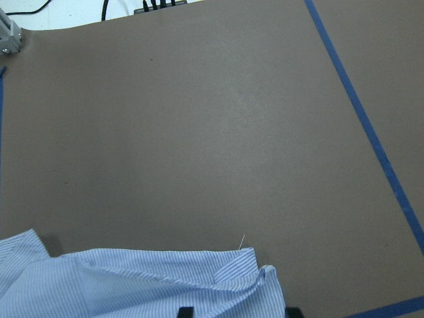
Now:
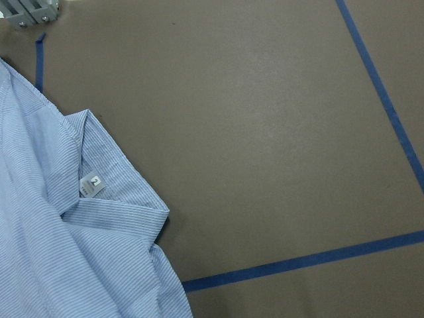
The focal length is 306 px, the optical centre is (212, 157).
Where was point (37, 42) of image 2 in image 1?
out of view
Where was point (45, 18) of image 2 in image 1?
[6, 51]
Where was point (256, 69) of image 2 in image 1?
[242, 112]
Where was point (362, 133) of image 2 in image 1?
[356, 185]
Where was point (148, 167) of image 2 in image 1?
[123, 226]
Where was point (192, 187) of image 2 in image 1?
[174, 250]
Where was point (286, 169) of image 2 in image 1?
[278, 227]
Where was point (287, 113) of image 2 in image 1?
[276, 162]
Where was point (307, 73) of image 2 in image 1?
[296, 118]
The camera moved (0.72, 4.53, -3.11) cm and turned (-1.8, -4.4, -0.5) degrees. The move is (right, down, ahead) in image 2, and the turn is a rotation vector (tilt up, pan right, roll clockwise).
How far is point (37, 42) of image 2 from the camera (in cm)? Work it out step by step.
Match in image 1: out of view, so can't triangulate
Depth ≈ 41.8 cm
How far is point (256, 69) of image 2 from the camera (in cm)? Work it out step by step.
Match in image 1: (242, 112)
Lens distortion: small
Corrected for the turn = (242, 112) rotated by (1.8, 4.4, 0.5) degrees = (267, 102)
Shift in y = 102 - 69 = 33 px
Pixels from centre = 102 - 157 = -55 px
Depth = (focal length * move down - pixels from centre * move ahead) / shift = (306 * 4.53 - (-55) * (-3.11)) / 33 = (1386.18 - 171.05) / 33 = 1215.13 / 33 = 36.8 cm
